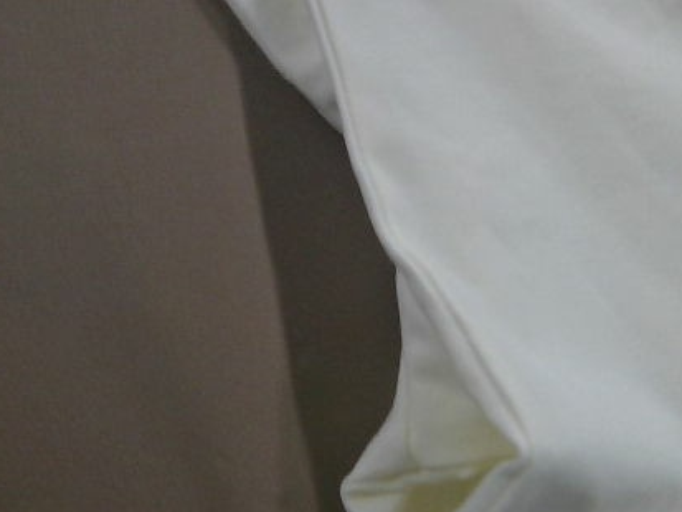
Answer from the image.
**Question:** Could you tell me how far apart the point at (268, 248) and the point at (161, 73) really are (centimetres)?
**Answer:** 5.7 cm

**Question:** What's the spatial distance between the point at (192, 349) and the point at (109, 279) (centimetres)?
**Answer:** 2.7 cm

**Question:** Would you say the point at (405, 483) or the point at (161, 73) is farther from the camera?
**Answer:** the point at (161, 73)

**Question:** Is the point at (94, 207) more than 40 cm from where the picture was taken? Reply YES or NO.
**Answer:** NO

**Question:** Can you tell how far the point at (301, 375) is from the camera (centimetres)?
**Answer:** 19.0 cm

